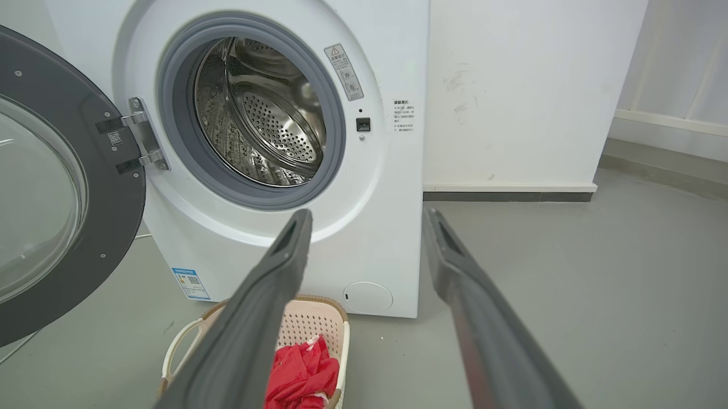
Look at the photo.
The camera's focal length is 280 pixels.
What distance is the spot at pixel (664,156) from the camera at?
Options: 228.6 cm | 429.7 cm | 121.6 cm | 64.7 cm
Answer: 121.6 cm
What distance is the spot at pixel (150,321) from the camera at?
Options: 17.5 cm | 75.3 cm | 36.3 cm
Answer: 75.3 cm
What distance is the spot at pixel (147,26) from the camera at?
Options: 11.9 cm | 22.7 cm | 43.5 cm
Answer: 43.5 cm
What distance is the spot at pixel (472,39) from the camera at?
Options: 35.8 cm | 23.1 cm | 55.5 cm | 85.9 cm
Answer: 85.9 cm
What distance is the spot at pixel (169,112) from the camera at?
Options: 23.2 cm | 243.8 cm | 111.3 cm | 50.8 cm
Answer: 50.8 cm
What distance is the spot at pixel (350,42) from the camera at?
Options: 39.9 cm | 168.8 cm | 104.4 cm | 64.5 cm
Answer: 39.9 cm
